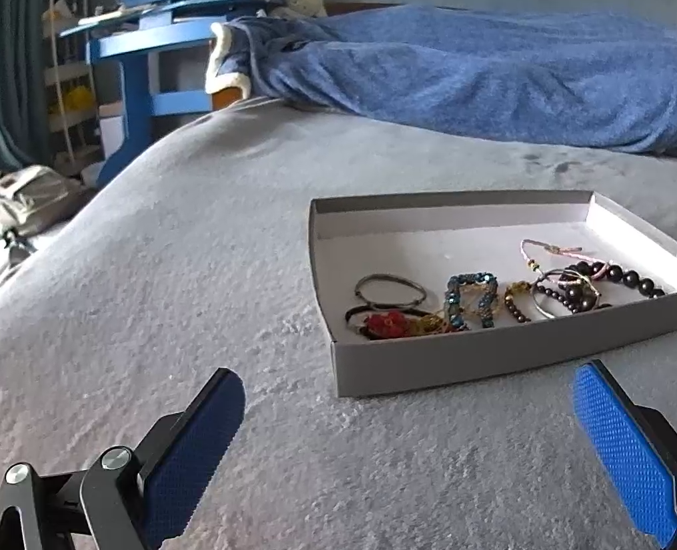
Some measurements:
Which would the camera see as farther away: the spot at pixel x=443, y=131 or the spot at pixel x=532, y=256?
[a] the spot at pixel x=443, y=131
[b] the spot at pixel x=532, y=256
a
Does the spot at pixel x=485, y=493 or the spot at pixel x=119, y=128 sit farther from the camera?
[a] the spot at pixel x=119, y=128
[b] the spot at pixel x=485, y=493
a
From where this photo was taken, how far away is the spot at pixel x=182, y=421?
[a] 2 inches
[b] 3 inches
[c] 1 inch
b
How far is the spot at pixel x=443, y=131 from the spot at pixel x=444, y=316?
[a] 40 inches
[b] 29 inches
b
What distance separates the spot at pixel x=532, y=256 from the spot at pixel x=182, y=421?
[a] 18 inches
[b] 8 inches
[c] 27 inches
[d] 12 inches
d
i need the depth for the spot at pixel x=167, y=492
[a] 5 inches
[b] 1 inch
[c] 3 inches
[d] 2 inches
c
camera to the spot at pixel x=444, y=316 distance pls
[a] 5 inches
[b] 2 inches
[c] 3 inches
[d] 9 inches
d
